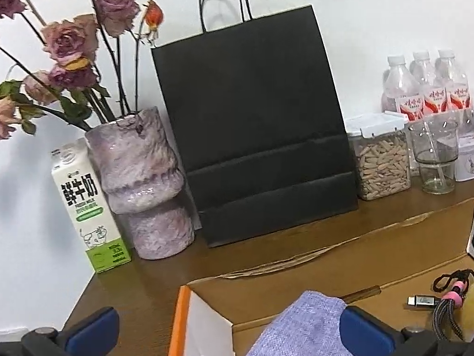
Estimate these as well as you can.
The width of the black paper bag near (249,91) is 25.3 cm.
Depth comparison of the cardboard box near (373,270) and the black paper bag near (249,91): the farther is the black paper bag.
